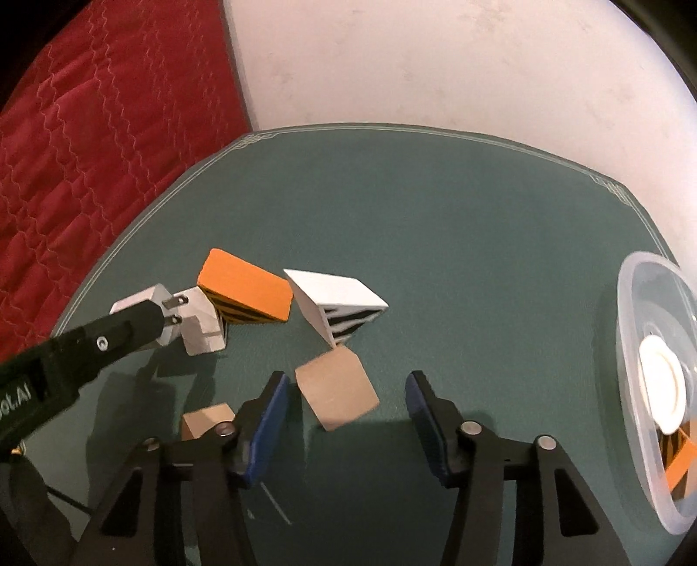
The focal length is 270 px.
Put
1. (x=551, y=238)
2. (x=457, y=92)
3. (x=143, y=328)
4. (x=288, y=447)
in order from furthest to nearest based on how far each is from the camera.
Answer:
(x=457, y=92), (x=551, y=238), (x=288, y=447), (x=143, y=328)

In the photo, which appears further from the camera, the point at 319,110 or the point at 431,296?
the point at 319,110

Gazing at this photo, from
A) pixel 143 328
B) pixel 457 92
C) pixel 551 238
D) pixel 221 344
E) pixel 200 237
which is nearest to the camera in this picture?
pixel 143 328

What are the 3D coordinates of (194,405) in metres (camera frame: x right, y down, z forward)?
(-0.089, 0.057, 0.127)

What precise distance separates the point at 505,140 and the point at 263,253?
15.53 inches

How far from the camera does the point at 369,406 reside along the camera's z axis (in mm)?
118

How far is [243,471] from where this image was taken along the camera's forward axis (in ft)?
0.195

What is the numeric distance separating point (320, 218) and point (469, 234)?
4.74 inches

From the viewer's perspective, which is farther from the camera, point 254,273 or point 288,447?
point 254,273

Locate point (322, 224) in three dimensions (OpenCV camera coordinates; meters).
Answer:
(-0.023, -0.066, 0.209)

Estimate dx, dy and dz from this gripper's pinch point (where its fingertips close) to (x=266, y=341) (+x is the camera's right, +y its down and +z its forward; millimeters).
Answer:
(-50, -16, 19)

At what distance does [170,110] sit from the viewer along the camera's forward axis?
11.02 inches

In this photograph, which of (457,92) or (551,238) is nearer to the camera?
(551,238)

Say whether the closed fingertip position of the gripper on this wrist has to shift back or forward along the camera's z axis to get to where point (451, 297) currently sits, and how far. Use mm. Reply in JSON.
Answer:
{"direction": "forward", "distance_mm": 23}

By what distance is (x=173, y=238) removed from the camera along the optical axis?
239mm

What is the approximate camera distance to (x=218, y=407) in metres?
0.120

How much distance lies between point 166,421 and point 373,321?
0.139m

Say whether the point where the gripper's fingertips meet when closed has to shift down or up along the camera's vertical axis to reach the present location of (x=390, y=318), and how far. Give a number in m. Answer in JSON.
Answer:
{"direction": "up", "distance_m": 0.029}

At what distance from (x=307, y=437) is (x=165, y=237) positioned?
269 mm

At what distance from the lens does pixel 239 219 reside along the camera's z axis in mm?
235

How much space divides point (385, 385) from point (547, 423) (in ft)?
0.291

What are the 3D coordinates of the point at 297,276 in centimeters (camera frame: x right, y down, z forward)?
(-2.5, -1.3, 12.2)

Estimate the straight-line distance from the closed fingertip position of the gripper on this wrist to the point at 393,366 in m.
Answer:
0.021

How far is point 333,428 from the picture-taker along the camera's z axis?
11.5 centimetres

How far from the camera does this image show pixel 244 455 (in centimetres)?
6.5

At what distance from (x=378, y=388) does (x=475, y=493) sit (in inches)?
3.13

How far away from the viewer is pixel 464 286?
15.6 centimetres
